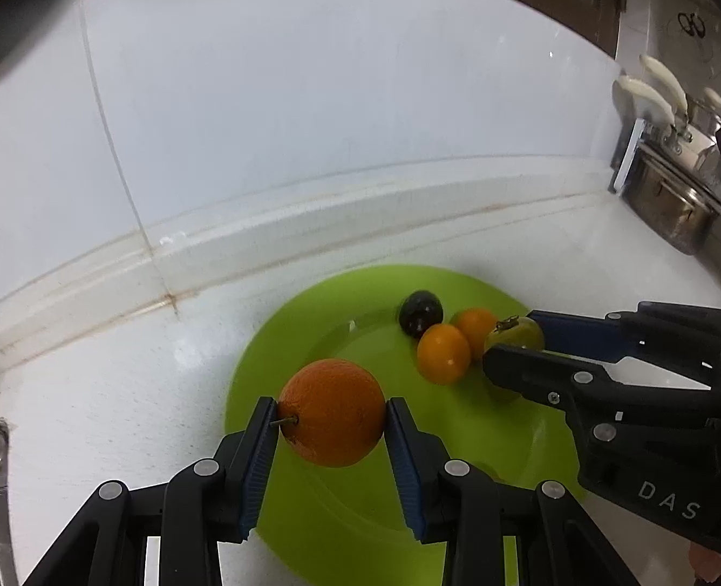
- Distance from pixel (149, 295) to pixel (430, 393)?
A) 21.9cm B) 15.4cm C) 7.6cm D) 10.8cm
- A) 21.9cm
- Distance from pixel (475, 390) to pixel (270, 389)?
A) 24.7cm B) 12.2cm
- B) 12.2cm
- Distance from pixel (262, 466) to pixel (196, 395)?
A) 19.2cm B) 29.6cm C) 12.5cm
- C) 12.5cm
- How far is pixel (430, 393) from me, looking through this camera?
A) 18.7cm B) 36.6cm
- A) 18.7cm
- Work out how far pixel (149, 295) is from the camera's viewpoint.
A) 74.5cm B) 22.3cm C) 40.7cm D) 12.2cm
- B) 22.3cm
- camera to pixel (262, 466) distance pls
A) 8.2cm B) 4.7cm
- A) 8.2cm
